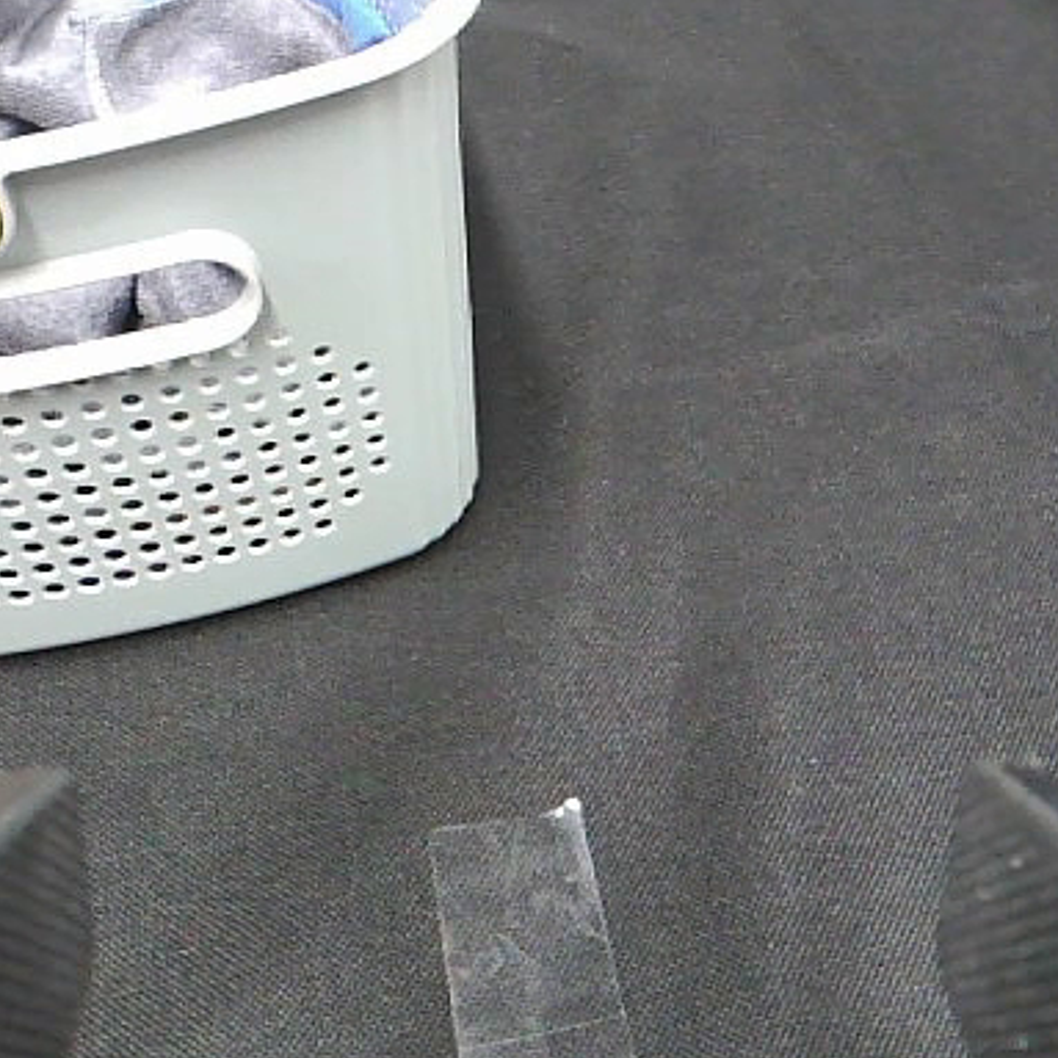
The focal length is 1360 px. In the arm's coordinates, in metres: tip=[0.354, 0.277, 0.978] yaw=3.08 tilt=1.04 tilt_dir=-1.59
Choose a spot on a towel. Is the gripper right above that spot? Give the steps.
Towel: pixel (53, 29)
Going straight down, the gripper lands: below the image
Error right in the image ≈ -0.159 m
Error up in the image ≈ 0.360 m
Image right, in the arm's axes = (cos(yaw), sin(yaw)) = (cos(3.08), sin(3.08)) = (-0.998, 0.062)
Image up, in the arm's axes = (-sin(yaw), cos(yaw)) = (-0.062, -0.998)
Move = error right * image right + error up * image up = -0.159 * (-0.998, 0.062) + 0.360 * (-0.062, -0.998) = (0.136, -0.369) m
Goal = tip + move = (0.354, 0.277) + (0.136, -0.369) = (0.490, -0.092) m
Length of the move = sqrt(0.136^2 + (-0.369)^2) = 0.393 m
Lined up (within 0.02 m)? 0.393 >= 0.02, so no
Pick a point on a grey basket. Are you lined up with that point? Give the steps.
Grey basket: pixel (191, 484)
Going straight down, the gripper lands: below the image
Error right in the image ≈ -0.099 m
Error up in the image ≈ 0.196 m
Image right, in the arm's axes = (cos(yaw), sin(yaw)) = (cos(3.08), sin(3.08)) = (-0.998, 0.062)
Image up, in the arm's axes = (-sin(yaw), cos(yaw)) = (-0.062, -0.998)
Move = error right * image right + error up * image up = -0.099 * (-0.998, 0.062) + 0.196 * (-0.062, -0.998) = (0.087, -0.202) m
Goal = tip + move = (0.354, 0.277) + (0.087, -0.202) = (0.441, 0.075) m
Length of the move = sqrt(0.087^2 + (-0.202)^2) = 0.220 m
Lined up (within 0.02 m)? 0.220 >= 0.02, so no
